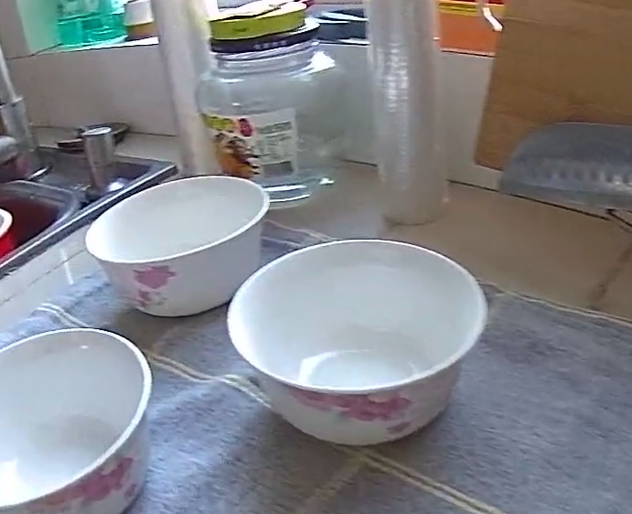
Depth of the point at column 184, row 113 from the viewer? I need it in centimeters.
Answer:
I'd say 59.2 centimeters.
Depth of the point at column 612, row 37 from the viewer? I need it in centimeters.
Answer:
I'd say 35.7 centimeters.
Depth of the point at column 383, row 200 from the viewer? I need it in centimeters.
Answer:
I'd say 49.5 centimeters.
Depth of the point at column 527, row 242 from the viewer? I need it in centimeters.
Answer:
I'd say 44.4 centimeters.
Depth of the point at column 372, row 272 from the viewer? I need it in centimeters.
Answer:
I'd say 34.2 centimeters.
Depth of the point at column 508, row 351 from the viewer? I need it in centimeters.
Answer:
I'd say 34.0 centimeters.
